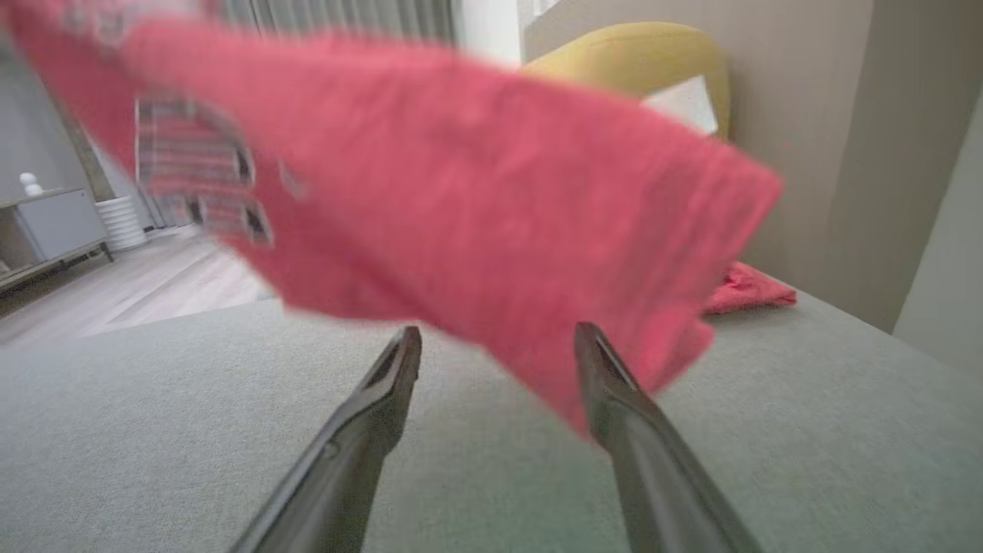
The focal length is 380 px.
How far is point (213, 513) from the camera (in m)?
0.214
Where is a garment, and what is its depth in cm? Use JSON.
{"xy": [749, 288], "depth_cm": 32.9}
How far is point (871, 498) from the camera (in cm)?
19.1
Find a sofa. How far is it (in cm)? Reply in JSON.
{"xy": [153, 429], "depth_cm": 27.3}
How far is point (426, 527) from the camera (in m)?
0.199
